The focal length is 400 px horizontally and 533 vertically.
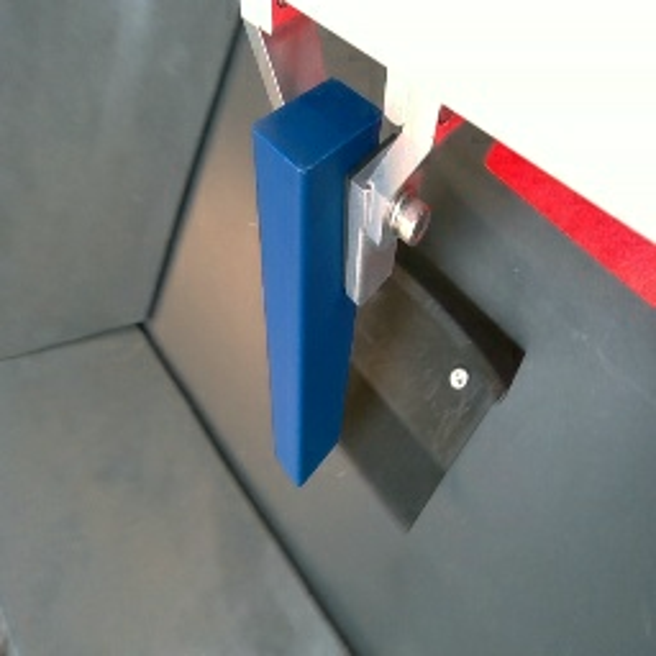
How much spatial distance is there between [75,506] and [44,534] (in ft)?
0.099

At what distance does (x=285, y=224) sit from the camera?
115mm

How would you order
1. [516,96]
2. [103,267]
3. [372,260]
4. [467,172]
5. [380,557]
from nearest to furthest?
[516,96]
[372,260]
[467,172]
[380,557]
[103,267]

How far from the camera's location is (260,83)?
0.321 meters

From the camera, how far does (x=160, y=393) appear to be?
1.330 feet

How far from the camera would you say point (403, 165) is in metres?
0.103

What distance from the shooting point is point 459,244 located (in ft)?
0.827

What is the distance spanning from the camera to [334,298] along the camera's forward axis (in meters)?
0.140

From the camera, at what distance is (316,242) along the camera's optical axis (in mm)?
118

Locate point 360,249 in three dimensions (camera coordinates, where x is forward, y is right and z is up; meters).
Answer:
(0.121, 0.012, 0.018)

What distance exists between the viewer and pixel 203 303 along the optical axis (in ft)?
1.255

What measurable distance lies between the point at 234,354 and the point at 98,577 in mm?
187

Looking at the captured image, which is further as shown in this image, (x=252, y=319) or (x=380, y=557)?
(x=252, y=319)

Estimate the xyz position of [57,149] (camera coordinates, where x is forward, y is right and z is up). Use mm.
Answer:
(346, -230, 117)

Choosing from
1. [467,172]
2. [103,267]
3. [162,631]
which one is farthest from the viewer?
[103,267]

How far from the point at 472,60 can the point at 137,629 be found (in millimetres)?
390

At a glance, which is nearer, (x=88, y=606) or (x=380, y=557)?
(x=380, y=557)

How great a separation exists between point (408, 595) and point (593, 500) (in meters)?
0.137

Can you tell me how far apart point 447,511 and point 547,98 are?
9.83 inches

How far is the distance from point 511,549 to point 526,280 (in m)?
0.129

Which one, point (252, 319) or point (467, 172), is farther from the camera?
point (252, 319)

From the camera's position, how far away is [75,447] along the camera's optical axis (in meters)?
0.388

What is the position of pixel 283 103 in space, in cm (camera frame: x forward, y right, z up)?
(11.8, -1.1, 5.0)
